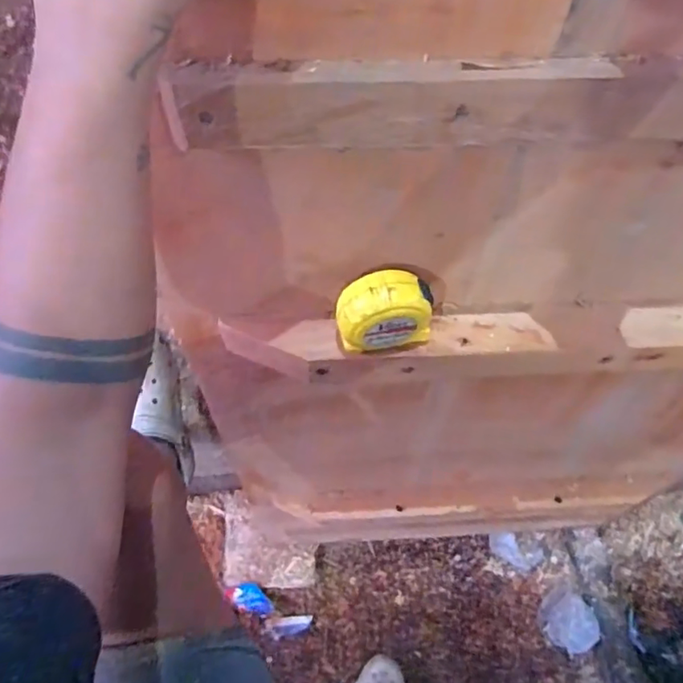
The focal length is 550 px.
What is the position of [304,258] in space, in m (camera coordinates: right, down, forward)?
(-0.029, -0.065, 0.433)

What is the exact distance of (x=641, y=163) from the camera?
376 millimetres

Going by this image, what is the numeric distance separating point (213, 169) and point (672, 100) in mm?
279

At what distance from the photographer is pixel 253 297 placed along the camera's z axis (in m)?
0.473

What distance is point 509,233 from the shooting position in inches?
16.81

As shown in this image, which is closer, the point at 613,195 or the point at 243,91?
the point at 243,91

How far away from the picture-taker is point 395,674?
48.26 inches

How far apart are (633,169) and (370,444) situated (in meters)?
0.555

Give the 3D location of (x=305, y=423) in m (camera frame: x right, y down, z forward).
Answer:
(-0.046, 0.105, 0.705)

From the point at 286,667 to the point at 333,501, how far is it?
1.845 feet

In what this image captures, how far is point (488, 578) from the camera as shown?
1358 mm

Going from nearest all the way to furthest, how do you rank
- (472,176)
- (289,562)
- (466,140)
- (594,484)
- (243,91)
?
(243,91) < (466,140) < (472,176) < (594,484) < (289,562)

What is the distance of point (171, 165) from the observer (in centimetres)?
34.2

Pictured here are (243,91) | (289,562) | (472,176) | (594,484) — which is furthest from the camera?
(289,562)

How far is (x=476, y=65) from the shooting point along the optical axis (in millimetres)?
297

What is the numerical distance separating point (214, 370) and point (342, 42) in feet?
1.183

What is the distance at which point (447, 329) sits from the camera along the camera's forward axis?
19.62 inches

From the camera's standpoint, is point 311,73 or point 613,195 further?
point 613,195

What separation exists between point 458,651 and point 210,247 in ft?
4.139

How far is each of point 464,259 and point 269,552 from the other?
1.037 meters

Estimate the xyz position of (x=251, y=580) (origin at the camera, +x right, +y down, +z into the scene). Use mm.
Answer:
(-208, 550, 1270)

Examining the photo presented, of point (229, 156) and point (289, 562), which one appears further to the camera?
point (289, 562)

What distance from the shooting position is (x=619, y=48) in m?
0.303
